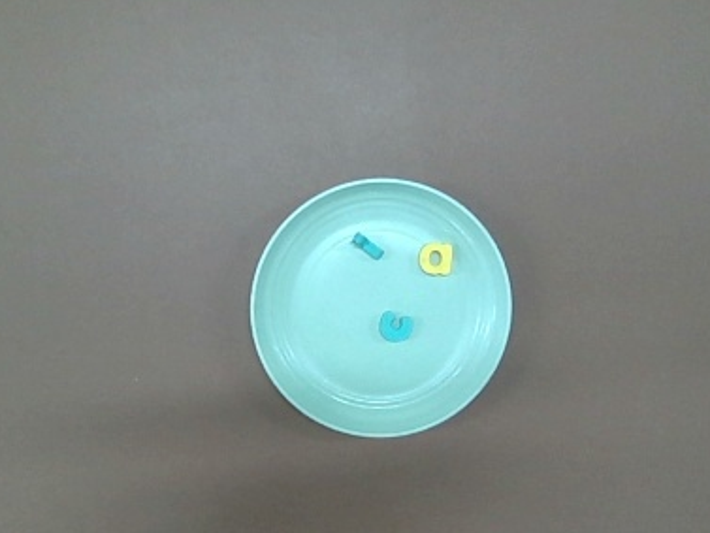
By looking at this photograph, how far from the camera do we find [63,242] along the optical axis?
560mm

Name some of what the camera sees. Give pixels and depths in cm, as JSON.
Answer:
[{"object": "green plate", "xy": [341, 371], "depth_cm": 56.9}]

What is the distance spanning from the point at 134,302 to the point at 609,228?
0.377 m

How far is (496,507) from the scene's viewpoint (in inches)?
23.27

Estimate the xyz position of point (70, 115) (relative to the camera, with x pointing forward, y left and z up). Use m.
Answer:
(0.555, 0.213, 0.112)

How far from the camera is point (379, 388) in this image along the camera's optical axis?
57.1 cm

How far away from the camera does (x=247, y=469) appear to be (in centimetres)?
57.8

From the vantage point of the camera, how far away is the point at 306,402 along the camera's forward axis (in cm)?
55.7

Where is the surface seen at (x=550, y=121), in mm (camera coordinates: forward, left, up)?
(575, -150, 110)

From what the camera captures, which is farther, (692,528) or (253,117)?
(692,528)

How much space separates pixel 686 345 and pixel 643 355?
37 mm

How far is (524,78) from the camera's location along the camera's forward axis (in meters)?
0.572

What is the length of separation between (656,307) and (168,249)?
39.0 centimetres

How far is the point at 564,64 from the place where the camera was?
57.3 cm

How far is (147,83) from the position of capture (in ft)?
1.827

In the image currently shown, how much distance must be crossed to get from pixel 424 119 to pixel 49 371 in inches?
13.84
